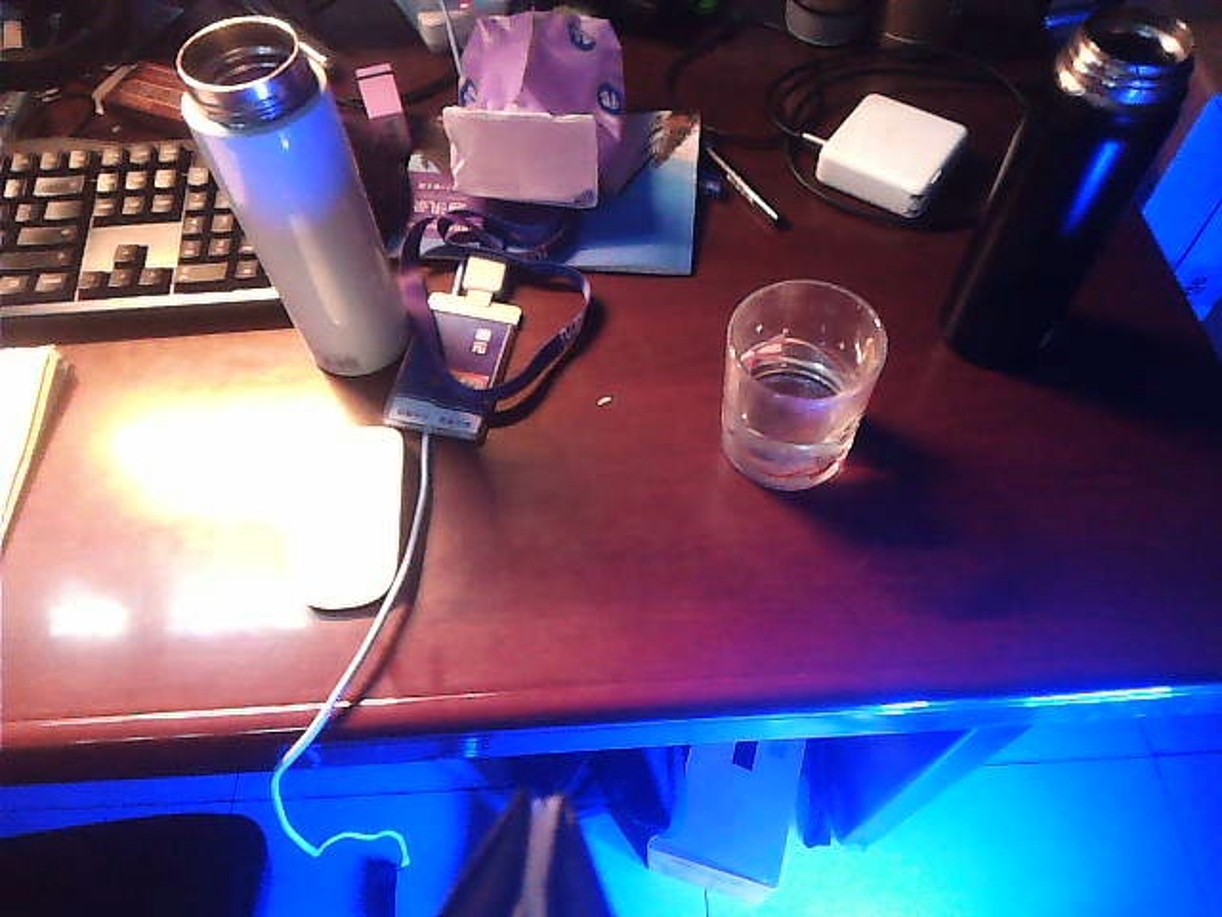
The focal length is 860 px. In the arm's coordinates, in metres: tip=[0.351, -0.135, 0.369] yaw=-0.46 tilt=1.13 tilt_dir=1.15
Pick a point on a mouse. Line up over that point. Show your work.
Mouse: at (354, 518)
Where the gripper would land: below the picture
Offset right in the picture ≈ -0.170 m
Offset up in the picture ≈ 0.227 m
Picture right, in the arm's axes = (cos(yaw), sin(yaw)) = (cos(-0.46), sin(-0.46)) = (0.896, -0.444)
Picture up, in the arm's axes = (-sin(yaw), cos(yaw)) = (0.444, 0.896)
Move = offset right * picture right + offset up * picture up = -0.170 * (0.896, -0.444) + 0.227 * (0.444, 0.896) = (-0.052, 0.279) m
New position = tip + move = (0.351, -0.135) + (-0.052, 0.279) = (0.299, 0.144) m
Length of the move = sqrt((-0.052)^2 + 0.279^2) = 0.284 m
Lined up before the move (within 0.02 m)? 0.284 >= 0.02, so no
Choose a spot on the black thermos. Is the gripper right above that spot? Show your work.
Black thermos: at (1060, 182)
Where the gripper would land: below the picture
Offset right in the picture ≈ 0.200 m
Offset up in the picture ≈ 0.335 m
Picture right, in the arm's axes = (cos(yaw), sin(yaw)) = (cos(-0.46), sin(-0.46)) = (0.896, -0.444)
Picture up, in the arm's axes = (-sin(yaw), cos(yaw)) = (0.444, 0.896)
Move = offset right * picture right + offset up * picture up = 0.200 * (0.896, -0.444) + 0.335 * (0.444, 0.896) = (0.328, 0.211) m
New position = tip + move = (0.351, -0.135) + (0.328, 0.211) = (0.679, 0.076) m
Length of the move = sqrt(0.328^2 + 0.211^2) = 0.390 m
Lined up (within 0.02 m)? 0.390 >= 0.02, so no
